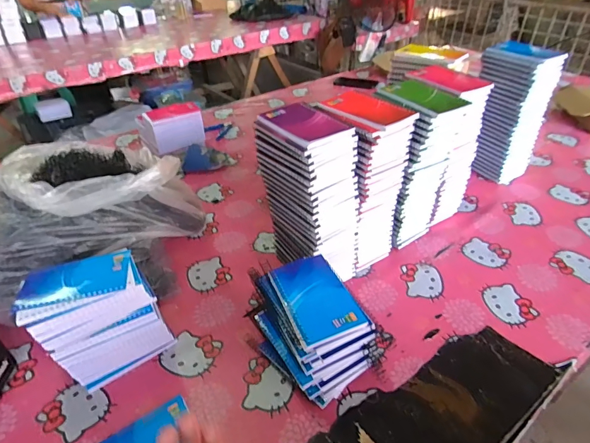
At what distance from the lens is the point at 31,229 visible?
22.72 inches

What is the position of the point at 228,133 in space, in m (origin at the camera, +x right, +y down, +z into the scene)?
(-0.208, -0.275, 1.232)

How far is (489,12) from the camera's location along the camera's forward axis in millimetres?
1879

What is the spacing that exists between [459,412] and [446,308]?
0.179 metres

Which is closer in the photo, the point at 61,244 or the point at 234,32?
the point at 61,244

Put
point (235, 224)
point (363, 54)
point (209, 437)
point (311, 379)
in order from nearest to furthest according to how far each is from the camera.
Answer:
1. point (209, 437)
2. point (311, 379)
3. point (235, 224)
4. point (363, 54)

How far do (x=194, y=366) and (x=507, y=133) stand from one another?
0.822 metres

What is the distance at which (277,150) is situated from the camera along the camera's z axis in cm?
57.2

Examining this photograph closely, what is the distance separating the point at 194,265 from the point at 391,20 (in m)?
2.005

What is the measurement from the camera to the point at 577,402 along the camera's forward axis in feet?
4.915

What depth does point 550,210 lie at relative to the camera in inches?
34.16

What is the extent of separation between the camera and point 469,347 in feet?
1.942

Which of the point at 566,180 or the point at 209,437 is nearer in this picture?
the point at 209,437

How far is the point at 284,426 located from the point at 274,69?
2648 mm

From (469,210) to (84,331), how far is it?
77.8 centimetres

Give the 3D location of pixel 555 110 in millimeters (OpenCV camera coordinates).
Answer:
(861, -367, 1277)

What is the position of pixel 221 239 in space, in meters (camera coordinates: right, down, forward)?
(-0.152, 0.037, 0.823)

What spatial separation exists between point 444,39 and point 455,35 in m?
0.092

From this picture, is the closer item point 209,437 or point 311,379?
point 209,437

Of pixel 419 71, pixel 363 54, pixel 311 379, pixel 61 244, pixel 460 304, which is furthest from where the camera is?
pixel 363 54

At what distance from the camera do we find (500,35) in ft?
6.038

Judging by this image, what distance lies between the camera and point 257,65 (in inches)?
104.78

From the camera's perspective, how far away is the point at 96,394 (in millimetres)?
559
